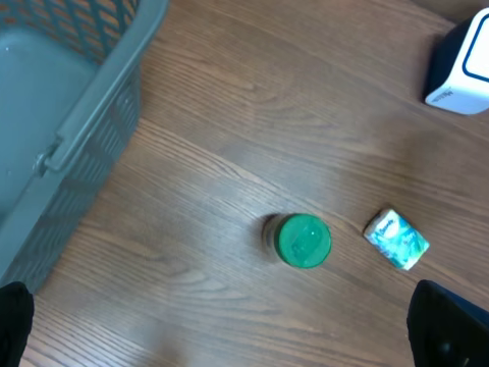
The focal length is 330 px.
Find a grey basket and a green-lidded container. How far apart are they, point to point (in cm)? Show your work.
Grey basket: at (10, 117), depth ~ 46.1 cm
Green-lidded container: at (295, 232), depth ~ 39.4 cm
Offset in the image plane ~ 41.1 cm
Depth offset = 46.1 - 39.4 = 6.7 cm
Distance = sqrt(offset in the image plane**2 + depth offset**2) = sqrt(41.1**2 + 6.7**2) = 41.6 cm
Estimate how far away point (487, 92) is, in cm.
46.2
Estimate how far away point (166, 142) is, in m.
0.478
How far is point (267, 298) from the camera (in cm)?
46.8
